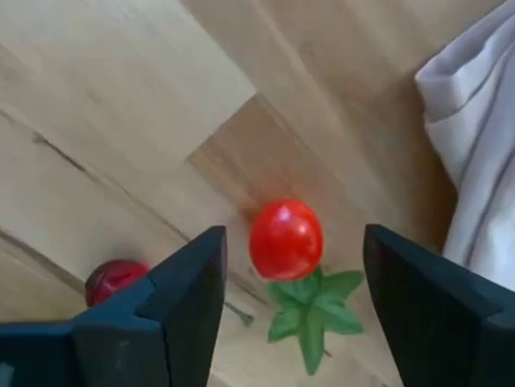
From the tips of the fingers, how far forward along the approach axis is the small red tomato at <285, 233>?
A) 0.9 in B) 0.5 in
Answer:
B
